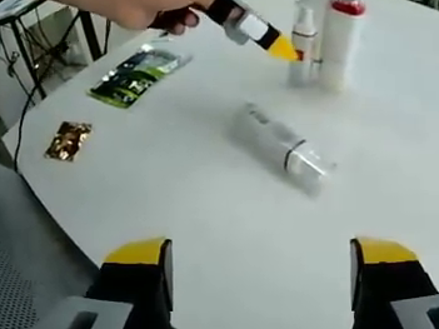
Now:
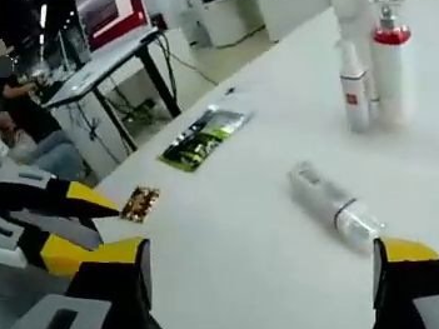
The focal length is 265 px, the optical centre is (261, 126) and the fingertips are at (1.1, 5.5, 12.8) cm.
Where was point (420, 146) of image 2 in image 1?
[357, 110]
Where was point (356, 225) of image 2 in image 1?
[307, 166]
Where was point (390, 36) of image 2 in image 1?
[348, 7]
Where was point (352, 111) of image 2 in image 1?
[295, 66]
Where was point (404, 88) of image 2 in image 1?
[349, 56]
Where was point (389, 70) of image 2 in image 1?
[339, 37]
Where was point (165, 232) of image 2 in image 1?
[101, 165]
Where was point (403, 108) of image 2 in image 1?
[345, 73]
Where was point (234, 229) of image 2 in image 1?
[178, 166]
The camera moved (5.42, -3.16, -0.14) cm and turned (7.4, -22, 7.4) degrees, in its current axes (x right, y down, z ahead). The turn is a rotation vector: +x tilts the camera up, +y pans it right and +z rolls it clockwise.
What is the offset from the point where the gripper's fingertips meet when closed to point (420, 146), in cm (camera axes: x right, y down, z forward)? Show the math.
In image 1: (357, 110)
Lens distortion: too large to triangulate
Depth by eye ≈ 27.0 cm
Right of the camera ≈ 18.7 cm
Down from the camera ≈ 2.4 cm
From the fingertips = (right, down, depth) − fingertips = (18.7, 2.4, 27.0) − (1.1, 5.5, 12.8) = (17.6, -3.1, 14.2) cm
If I closed now, would that point be between the fingertips? no
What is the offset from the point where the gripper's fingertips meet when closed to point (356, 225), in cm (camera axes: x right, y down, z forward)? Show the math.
In image 1: (307, 166)
Lens distortion: too large to triangulate
Depth by eye ≈ 20.0 cm
Right of the camera ≈ 7.9 cm
Down from the camera ≈ 8.3 cm
From the fingertips = (right, down, depth) − fingertips = (7.9, 8.3, 20.0) − (1.1, 5.5, 12.8) = (6.8, 2.8, 7.2) cm
If I closed now, would that point be between the fingertips? no
